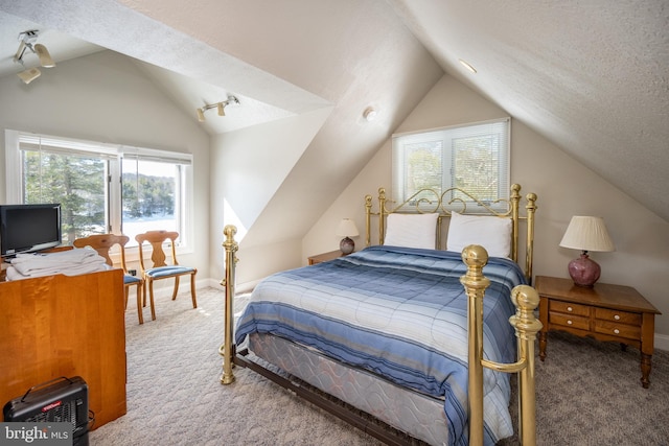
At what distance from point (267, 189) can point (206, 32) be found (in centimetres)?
197

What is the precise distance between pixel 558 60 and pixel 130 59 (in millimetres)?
4126

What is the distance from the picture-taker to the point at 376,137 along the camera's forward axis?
151 inches

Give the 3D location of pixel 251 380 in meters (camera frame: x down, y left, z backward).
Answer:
(1.13, 0.60, -2.13)

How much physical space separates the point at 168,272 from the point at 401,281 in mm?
2653

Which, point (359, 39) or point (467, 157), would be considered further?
point (467, 157)

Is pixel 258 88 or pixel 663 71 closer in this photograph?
pixel 663 71

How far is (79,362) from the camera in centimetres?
166

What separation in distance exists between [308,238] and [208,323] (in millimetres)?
2172

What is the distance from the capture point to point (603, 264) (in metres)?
2.78

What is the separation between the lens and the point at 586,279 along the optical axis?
2494 mm

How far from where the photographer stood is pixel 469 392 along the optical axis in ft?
3.83

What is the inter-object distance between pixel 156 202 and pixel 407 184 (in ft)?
10.8

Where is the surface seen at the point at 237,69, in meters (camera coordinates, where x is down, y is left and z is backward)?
(-1.08, 0.68, -2.08)

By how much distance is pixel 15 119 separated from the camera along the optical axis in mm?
2695

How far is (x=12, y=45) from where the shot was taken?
218 centimetres

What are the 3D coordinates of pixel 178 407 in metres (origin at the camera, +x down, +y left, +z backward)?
(1.15, 0.97, -1.85)

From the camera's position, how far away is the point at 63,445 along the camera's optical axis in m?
1.36

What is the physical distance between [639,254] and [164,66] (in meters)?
4.15

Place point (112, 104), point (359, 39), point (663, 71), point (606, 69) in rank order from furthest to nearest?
point (112, 104)
point (359, 39)
point (606, 69)
point (663, 71)

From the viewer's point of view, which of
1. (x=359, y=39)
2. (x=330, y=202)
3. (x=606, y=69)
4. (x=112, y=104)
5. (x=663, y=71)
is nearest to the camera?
(x=663, y=71)

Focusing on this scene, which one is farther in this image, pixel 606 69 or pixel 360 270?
pixel 360 270

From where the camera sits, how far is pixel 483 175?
3.38 m
